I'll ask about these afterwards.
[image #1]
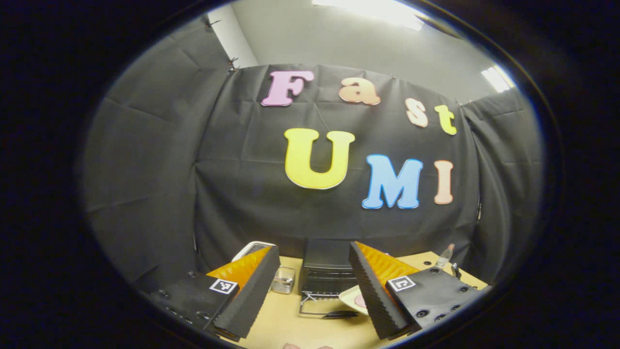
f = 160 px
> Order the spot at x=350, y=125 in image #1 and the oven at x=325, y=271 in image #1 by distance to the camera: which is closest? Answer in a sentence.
Of the oven at x=325, y=271 in image #1 and the spot at x=350, y=125 in image #1, the one nearer the lens is the oven at x=325, y=271 in image #1.
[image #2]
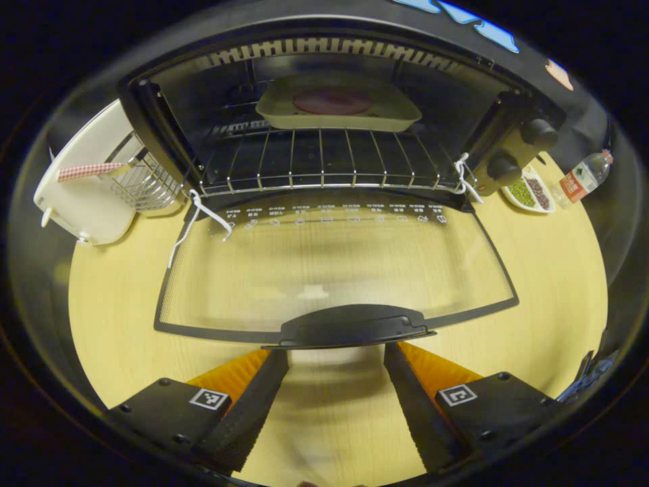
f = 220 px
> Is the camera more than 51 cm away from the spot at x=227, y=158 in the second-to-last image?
yes
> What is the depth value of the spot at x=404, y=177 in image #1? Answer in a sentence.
The distance from the camera to the spot at x=404, y=177 in image #1 is 73.3 cm.
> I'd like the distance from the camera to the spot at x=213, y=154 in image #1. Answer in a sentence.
The estimated depth of the spot at x=213, y=154 in image #1 from the camera is 74.2 cm.
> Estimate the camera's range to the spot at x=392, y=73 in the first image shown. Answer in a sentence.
Relative to the camera, the spot at x=392, y=73 in the first image shown sits at a depth of 90.8 cm.
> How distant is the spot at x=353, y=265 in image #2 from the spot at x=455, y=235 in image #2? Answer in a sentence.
The distance separating the spot at x=455, y=235 in image #2 and the spot at x=353, y=265 in image #2 is roughly 11.8 cm.
